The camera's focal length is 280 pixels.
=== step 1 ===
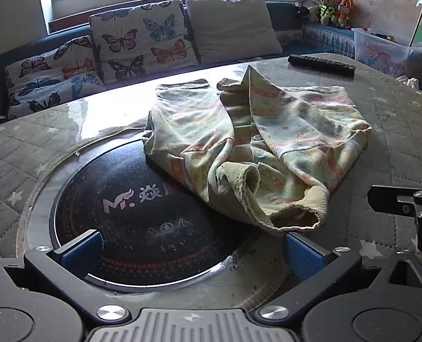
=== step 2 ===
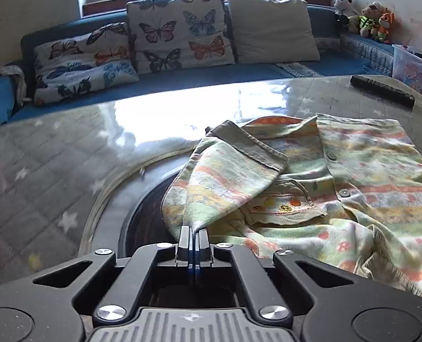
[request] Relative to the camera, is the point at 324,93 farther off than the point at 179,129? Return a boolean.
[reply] True
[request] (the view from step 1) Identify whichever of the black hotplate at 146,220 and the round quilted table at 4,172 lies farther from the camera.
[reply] The more distant is the round quilted table.
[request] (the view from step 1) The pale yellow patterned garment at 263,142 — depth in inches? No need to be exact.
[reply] The pale yellow patterned garment at 263,142 sits about 13 in away.
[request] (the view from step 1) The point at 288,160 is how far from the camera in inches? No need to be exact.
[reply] 10 in from the camera.
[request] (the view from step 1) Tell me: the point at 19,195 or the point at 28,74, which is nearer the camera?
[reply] Pretty sure it's the point at 19,195.
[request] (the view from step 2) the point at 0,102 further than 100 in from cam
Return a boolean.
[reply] False
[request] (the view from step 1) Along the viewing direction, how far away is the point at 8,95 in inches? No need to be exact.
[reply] Approximately 53 in.
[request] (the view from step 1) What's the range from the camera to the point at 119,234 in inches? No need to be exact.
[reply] Somewhere near 10 in.
